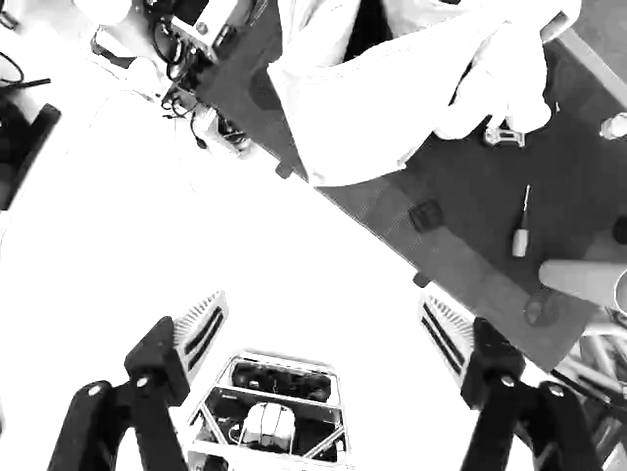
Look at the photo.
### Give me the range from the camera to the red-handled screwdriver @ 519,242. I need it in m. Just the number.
0.536

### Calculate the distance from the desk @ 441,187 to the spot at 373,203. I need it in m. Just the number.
0.161

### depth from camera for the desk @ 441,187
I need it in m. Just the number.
0.547

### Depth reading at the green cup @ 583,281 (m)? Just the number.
0.462

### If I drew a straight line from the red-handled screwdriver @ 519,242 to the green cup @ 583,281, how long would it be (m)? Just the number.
0.130

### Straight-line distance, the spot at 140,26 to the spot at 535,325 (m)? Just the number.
1.260

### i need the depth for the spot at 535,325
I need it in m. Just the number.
0.575

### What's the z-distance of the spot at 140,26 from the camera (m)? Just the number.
0.582

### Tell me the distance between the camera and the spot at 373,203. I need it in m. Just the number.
0.549

